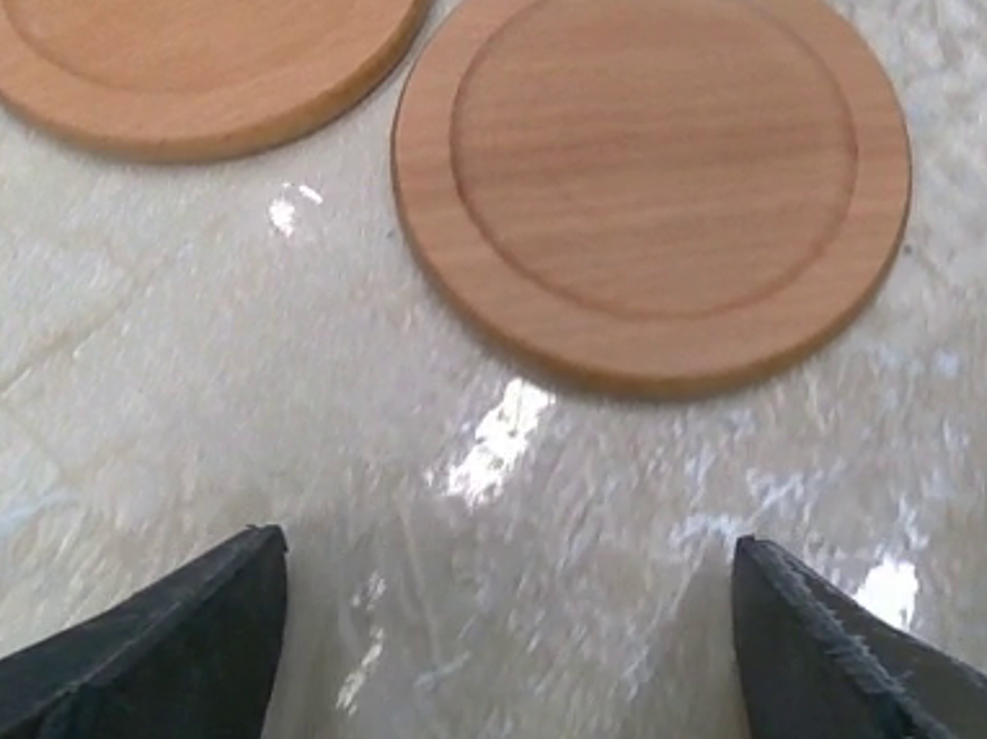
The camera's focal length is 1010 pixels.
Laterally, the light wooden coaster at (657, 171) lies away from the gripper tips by 2.5 cm to the right.
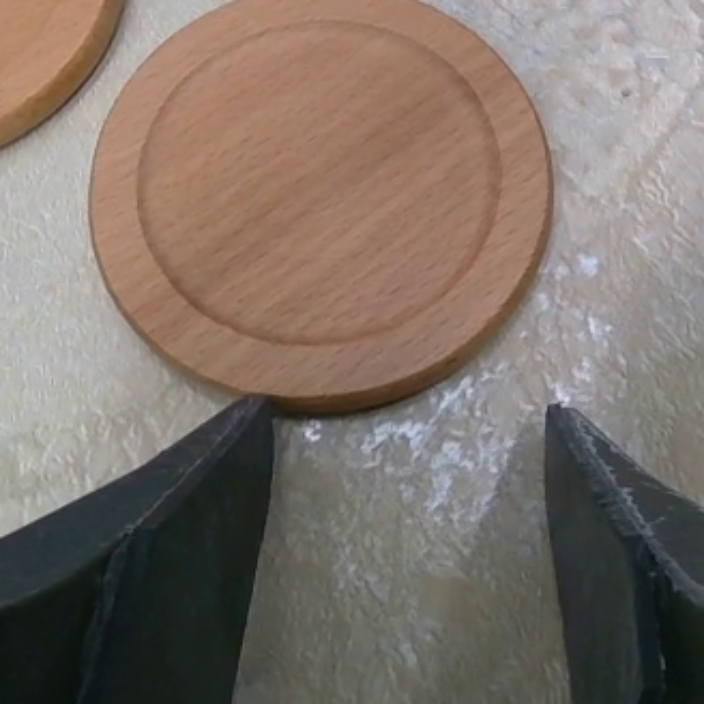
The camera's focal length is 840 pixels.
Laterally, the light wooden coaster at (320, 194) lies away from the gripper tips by 1.7 cm to the left.
